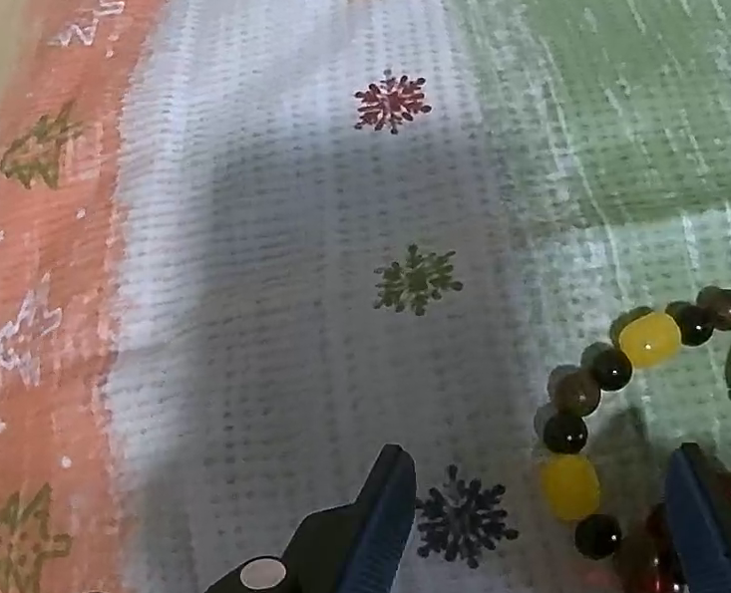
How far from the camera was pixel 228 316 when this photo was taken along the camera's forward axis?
16.0cm

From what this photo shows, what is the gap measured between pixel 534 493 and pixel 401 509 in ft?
0.123

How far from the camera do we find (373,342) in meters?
0.147

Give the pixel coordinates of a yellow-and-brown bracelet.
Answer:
(646, 342)

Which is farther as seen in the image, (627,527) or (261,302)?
(261,302)

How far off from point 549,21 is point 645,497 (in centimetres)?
14.5

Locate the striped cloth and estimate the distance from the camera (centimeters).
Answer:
(228, 251), 16.7 centimeters

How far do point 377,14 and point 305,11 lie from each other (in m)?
0.027

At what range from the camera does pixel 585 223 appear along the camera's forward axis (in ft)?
0.479

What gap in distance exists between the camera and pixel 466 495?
0.129m

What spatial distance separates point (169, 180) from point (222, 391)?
0.071 meters

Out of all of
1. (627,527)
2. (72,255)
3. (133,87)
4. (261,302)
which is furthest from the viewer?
(133,87)

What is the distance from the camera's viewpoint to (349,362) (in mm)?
147

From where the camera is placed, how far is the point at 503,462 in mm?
130

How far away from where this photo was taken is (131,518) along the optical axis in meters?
0.146

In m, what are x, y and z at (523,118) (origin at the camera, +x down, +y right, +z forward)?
(-0.050, 0.042, 0.162)

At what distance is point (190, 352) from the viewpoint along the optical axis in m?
0.159

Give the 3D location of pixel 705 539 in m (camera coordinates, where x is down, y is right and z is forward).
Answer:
(0.037, 0.049, 0.076)

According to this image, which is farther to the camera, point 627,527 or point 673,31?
point 673,31
